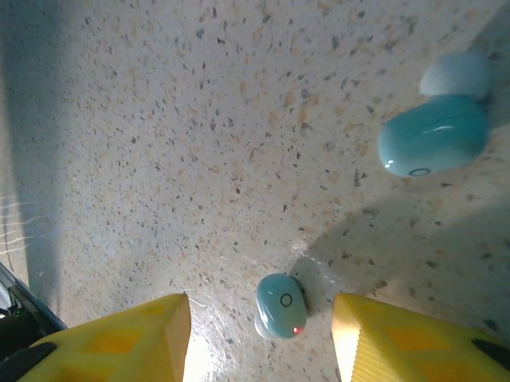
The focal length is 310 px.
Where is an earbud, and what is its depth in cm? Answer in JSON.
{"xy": [441, 134], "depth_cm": 6.1}
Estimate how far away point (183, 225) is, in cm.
14.7
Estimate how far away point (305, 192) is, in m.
0.099
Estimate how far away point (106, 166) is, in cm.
18.9
